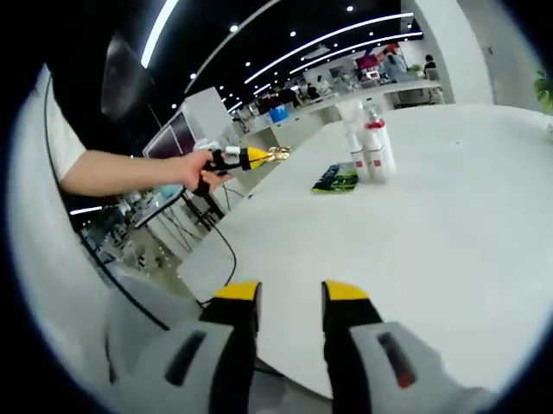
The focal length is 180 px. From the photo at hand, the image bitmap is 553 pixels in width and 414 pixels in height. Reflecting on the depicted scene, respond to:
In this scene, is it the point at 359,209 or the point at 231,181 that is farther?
the point at 231,181

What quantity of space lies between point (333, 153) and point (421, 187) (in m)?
0.382

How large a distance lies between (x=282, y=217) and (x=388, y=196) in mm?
245

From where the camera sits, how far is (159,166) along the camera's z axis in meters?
0.282

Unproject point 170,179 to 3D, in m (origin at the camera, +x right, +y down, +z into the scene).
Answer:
(-0.235, -0.044, 0.301)

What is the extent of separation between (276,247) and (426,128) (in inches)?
25.70

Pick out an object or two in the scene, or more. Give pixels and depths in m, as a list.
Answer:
- green packet (335, 178): 0.463 m

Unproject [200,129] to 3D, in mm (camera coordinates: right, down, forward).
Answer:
(-2252, -1820, 3909)

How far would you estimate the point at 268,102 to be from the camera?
429.9 cm

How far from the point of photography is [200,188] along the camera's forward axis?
34.3 cm

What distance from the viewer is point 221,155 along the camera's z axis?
366 millimetres

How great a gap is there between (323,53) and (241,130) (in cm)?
369.7

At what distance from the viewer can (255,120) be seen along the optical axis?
3331mm

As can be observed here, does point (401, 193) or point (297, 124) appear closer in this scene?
point (401, 193)

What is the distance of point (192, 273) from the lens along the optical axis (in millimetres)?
395

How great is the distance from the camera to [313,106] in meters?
3.147

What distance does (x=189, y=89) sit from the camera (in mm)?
3465

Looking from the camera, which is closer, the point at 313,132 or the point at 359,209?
the point at 359,209
